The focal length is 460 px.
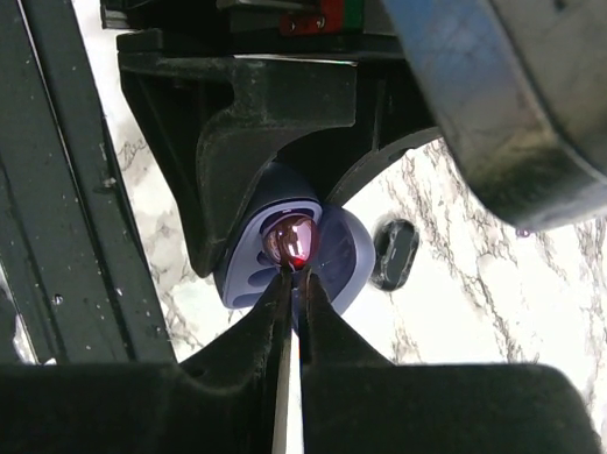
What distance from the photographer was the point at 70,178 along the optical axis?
13.37 inches

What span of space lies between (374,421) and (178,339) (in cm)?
36.3

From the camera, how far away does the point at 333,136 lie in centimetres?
13.9

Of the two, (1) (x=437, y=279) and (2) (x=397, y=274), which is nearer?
(2) (x=397, y=274)

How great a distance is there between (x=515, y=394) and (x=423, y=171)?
0.423m

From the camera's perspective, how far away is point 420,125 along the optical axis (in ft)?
0.358

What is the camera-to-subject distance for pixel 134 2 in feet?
0.381

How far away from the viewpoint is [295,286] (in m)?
0.134

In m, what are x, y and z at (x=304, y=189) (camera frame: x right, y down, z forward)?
(0.000, -0.012, 0.146)

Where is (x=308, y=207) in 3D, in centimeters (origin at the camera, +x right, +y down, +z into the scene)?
(0.2, -0.6, 14.4)

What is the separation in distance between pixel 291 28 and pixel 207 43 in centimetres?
3.7

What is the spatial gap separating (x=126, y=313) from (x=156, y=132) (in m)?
0.259

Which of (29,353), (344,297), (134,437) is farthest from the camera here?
(29,353)

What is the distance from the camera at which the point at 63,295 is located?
1.121ft

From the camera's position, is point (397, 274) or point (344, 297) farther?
point (397, 274)

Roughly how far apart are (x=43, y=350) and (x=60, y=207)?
4.17 inches

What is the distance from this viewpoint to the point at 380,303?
0.429m

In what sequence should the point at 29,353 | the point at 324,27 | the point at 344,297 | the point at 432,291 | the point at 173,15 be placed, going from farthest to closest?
the point at 432,291
the point at 29,353
the point at 344,297
the point at 173,15
the point at 324,27

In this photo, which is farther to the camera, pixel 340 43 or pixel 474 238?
pixel 474 238

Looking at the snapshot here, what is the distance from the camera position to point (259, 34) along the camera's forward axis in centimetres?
9.1

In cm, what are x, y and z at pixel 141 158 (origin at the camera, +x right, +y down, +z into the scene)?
(-12.4, -5.2, 35.2)

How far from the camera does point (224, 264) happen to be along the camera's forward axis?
15.7 cm

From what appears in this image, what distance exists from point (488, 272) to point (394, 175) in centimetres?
15.1
